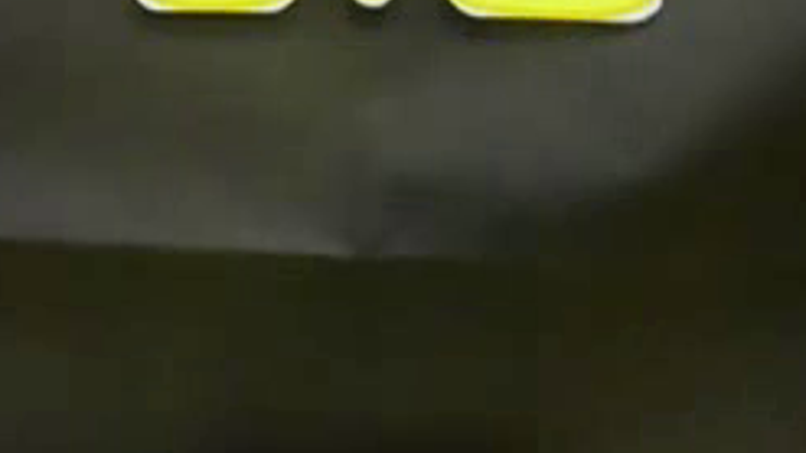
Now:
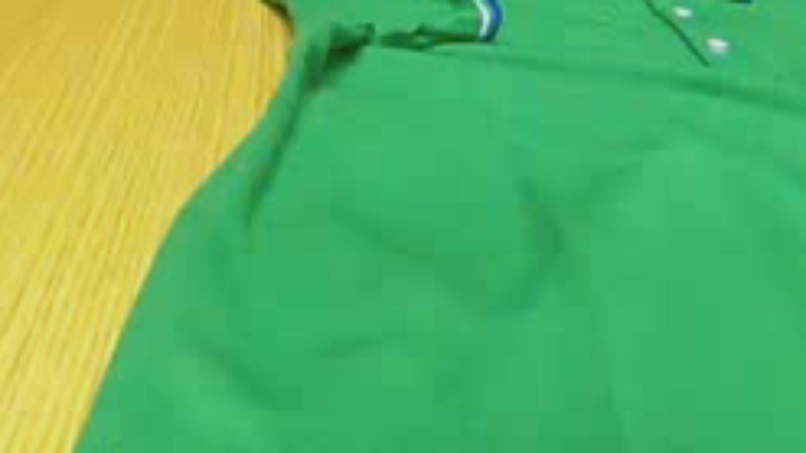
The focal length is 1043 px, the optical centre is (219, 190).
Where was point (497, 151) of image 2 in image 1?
out of view
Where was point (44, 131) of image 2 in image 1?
out of view
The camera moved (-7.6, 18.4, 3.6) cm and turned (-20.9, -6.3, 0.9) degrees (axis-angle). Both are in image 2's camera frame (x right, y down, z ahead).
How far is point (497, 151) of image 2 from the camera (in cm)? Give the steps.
In image 1: out of view, so can't triangulate
Depth by eye ≈ 31.1 cm
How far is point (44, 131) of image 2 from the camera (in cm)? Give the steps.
In image 1: out of view, so can't triangulate
Depth by eye ≈ 33.6 cm
